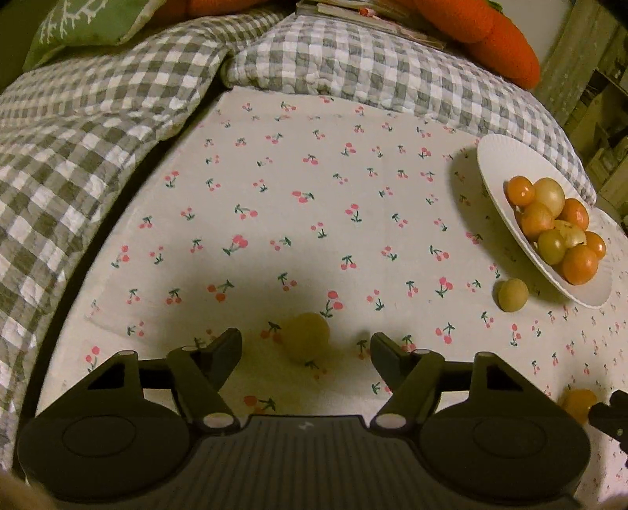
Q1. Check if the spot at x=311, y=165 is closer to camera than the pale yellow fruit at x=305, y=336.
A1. no

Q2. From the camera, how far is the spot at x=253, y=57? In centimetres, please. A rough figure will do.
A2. Maybe 27 cm.

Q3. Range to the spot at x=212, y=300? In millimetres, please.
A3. About 177 mm.

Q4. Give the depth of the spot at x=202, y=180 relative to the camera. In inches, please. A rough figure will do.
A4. 9 in.

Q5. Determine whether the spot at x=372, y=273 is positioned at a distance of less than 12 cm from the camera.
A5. no

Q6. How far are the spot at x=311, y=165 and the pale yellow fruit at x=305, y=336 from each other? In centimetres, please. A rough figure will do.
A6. Approximately 16 cm.

